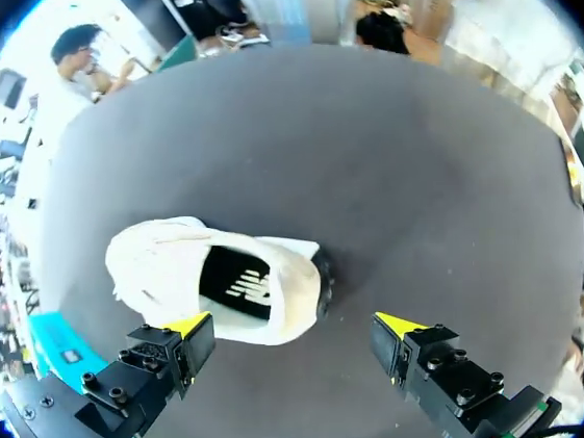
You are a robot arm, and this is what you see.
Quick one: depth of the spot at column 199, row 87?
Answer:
0.301 metres
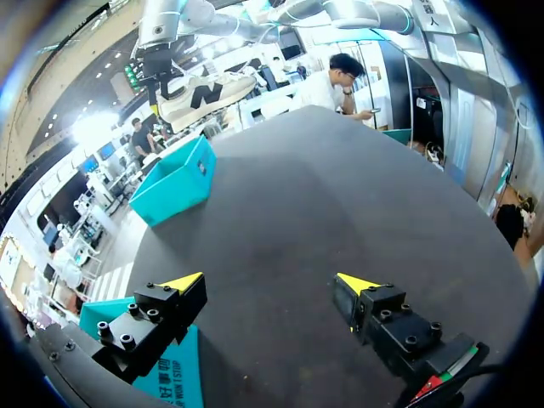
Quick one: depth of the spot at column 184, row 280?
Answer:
0.092 metres
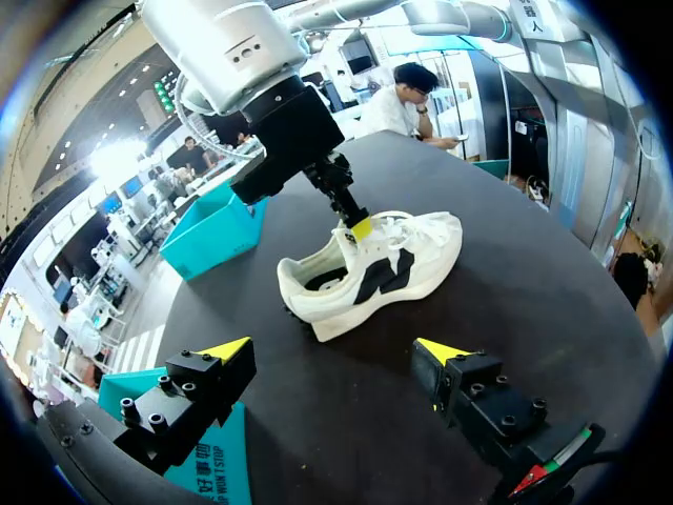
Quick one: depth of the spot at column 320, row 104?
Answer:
0.154 metres
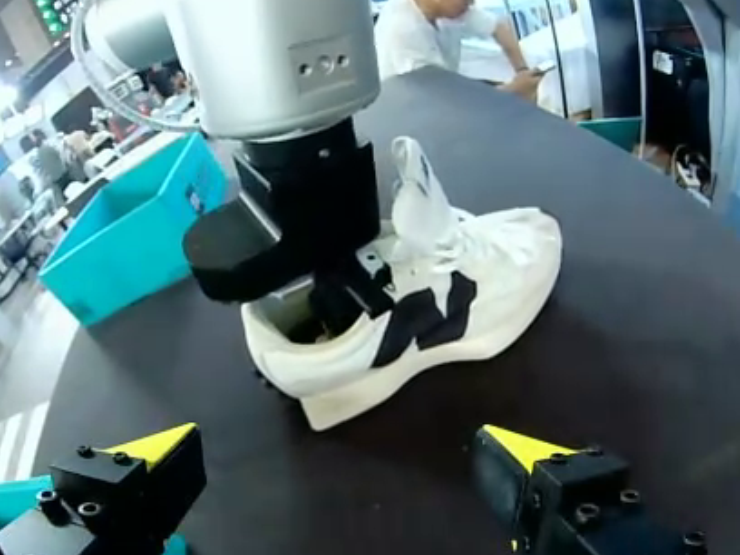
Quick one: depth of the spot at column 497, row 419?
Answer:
0.263 metres
